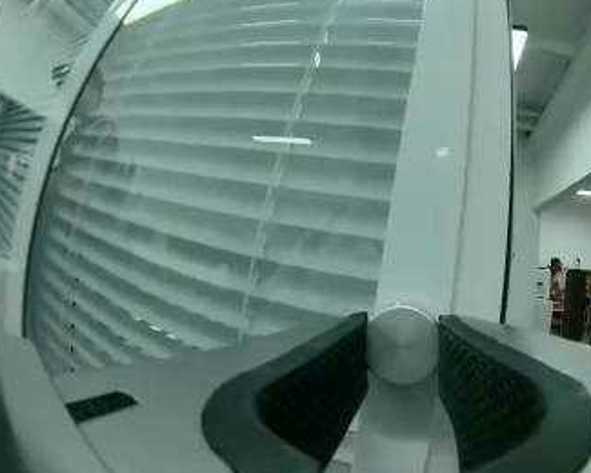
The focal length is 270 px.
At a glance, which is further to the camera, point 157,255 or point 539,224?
point 539,224

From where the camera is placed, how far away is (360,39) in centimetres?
13.6

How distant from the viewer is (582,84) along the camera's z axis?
1.23 metres

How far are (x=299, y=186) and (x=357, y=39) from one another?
97 mm

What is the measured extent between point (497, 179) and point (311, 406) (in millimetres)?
112

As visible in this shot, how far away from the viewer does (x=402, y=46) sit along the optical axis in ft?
0.41

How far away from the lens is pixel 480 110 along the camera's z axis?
0.315 ft

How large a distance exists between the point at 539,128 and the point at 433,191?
3.69 meters

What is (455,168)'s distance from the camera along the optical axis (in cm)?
10.2

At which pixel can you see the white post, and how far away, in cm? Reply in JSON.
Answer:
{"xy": [451, 77], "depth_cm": 10.0}

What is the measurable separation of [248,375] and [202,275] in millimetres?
119

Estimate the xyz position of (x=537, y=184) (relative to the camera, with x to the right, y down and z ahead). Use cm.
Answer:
(283.6, -52.3, 236.7)

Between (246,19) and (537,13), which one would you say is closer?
(246,19)

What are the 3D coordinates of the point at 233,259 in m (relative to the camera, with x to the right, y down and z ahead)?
(-0.036, 0.013, 0.172)

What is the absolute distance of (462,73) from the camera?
0.10 metres

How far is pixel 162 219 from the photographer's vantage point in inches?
7.80

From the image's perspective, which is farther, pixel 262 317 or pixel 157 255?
pixel 157 255

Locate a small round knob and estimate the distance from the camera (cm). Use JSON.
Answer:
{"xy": [400, 350], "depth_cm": 10.6}

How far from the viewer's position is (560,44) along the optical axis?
1.27m
